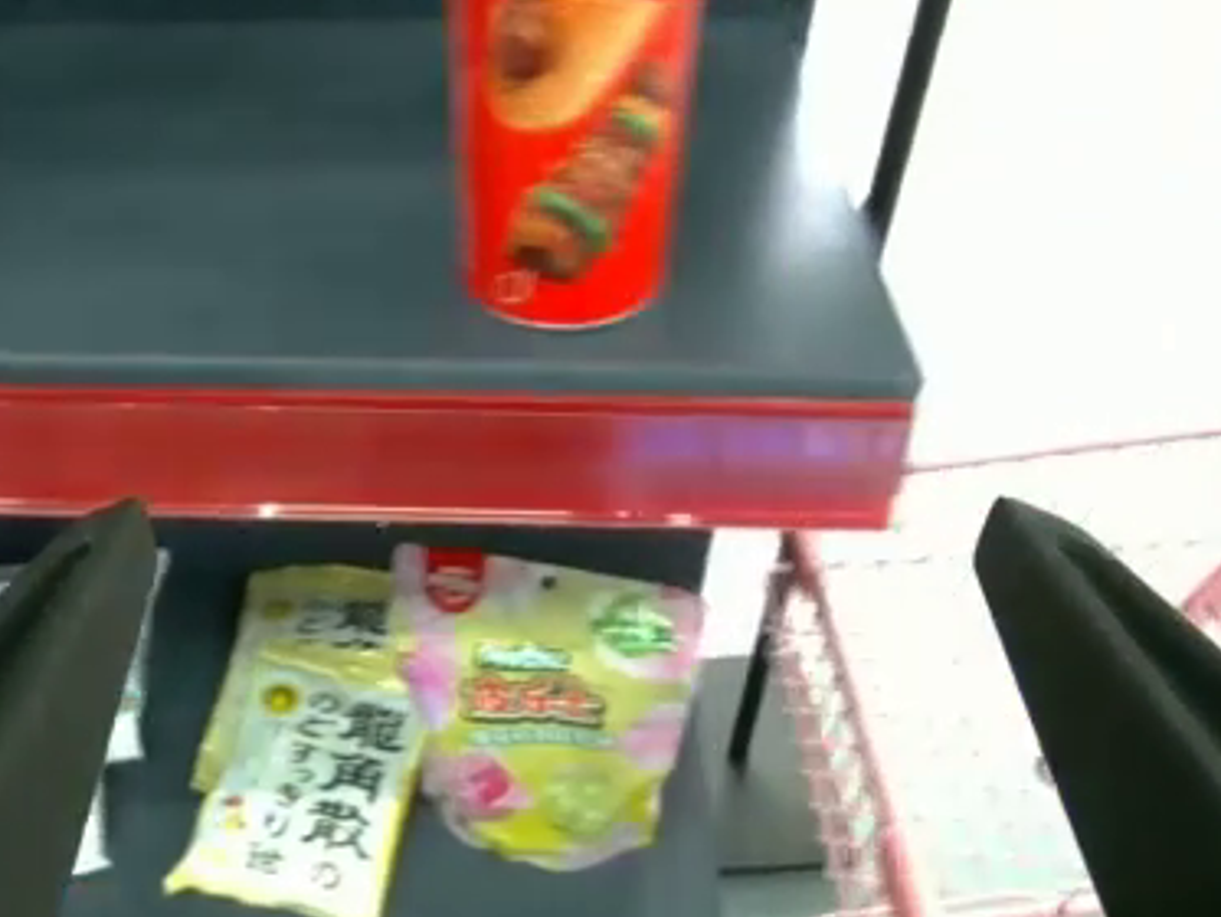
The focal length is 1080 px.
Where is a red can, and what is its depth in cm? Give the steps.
Pixel: (574, 149)
Opposite edges: (463, 155), (682, 155)
Size in the image = 682 - 463 = 219 px
Actual size ≈ 6.3 cm
Distance from the camera = focal length * actual size / size in the image = 1080 * 6.3 / 219 = 31.1 cm
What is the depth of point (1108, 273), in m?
2.198
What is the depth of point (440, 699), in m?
0.607
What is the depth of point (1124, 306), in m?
2.135
